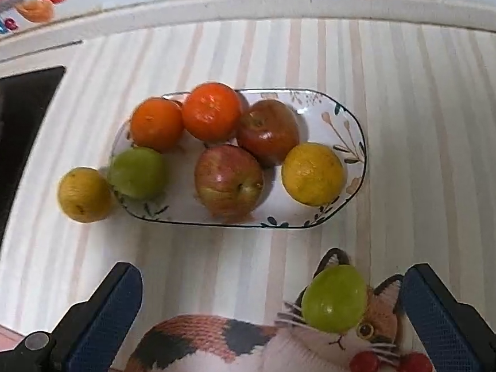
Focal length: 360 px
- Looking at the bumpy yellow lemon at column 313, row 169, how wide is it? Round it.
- around 6 cm
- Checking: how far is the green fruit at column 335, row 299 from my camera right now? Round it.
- around 27 cm
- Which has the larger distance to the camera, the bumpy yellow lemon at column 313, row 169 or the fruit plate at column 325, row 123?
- the fruit plate
